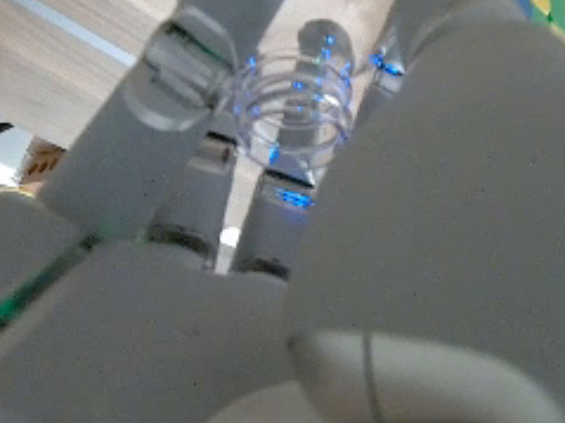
[INFO] point (544, 12) camera depth (inches): 10.1
[INFO] depth of point (62, 31) (inches): 18.2
[INFO] point (39, 74) / point (95, 98) distance (inches): 2.0
[INFO] camera-to-point (124, 29) distance (inches): 17.2
[INFO] point (39, 74) camera distance (inches): 21.1
[INFO] point (79, 60) camera range (inches): 19.5
[INFO] range to point (95, 98) (inches): 21.8
